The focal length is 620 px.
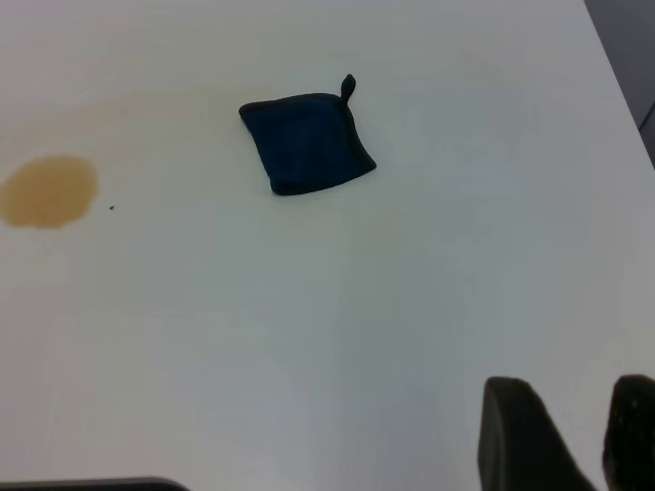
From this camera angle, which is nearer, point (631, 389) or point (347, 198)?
point (631, 389)

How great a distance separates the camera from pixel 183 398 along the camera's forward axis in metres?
0.48

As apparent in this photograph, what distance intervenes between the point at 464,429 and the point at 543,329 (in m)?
0.11

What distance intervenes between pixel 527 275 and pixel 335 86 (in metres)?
0.28

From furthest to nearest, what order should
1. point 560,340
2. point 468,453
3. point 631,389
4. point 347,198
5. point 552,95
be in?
point 552,95, point 347,198, point 560,340, point 468,453, point 631,389

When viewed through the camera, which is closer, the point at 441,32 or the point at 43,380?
the point at 43,380

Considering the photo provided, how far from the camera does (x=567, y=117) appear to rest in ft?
2.09

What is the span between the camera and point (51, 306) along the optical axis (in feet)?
1.73

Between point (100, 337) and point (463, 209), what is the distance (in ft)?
1.10

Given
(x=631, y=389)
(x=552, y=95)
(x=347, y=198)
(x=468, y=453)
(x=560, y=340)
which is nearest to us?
(x=631, y=389)

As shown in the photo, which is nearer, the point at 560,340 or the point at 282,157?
the point at 560,340

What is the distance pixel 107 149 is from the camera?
2.029 feet

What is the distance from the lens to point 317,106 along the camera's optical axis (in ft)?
2.10

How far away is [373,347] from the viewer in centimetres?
50.5

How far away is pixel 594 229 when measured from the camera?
56.5cm

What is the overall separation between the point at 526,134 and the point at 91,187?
0.43 m

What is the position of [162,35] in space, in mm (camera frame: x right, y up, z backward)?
(-180, 244, -709)

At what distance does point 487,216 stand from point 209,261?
256 millimetres

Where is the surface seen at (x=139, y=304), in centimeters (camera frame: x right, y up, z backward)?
(-15.4, -4.5, -52.8)

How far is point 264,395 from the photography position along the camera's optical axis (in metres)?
0.48

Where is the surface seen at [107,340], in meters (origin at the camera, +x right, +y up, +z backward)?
(-0.175, -0.073, -0.511)

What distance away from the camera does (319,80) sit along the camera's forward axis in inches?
26.33

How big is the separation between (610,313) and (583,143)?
0.19m
